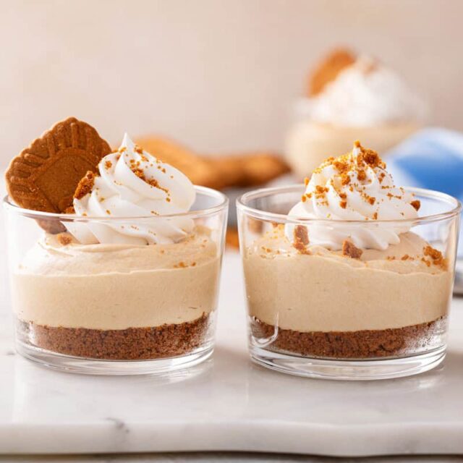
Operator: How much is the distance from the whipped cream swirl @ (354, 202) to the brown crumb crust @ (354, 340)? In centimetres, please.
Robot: 5.2
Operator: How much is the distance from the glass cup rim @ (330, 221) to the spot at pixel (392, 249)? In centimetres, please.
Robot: 2.7
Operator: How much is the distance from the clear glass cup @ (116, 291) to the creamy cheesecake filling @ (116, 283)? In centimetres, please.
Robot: 0.3
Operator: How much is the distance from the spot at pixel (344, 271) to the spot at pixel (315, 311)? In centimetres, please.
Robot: 1.9
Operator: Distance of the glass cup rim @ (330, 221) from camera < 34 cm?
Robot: Nope
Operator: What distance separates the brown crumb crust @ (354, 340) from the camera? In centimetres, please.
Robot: 59.0
